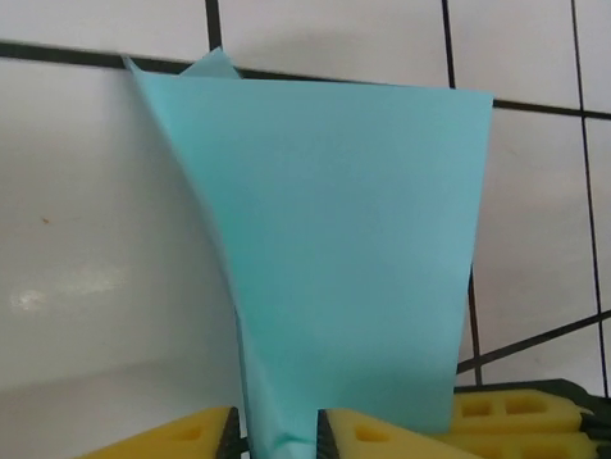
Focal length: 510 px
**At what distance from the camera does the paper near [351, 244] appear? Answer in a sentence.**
The paper near [351, 244] lies at roughly 13.5 cm from the camera.

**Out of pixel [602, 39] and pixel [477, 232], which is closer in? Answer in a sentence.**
Of the two, pixel [602, 39] and pixel [477, 232], the one nearest the camera is pixel [477, 232].

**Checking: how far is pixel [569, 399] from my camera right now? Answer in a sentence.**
Pixel [569, 399] lies at roughly 13.7 cm from the camera.

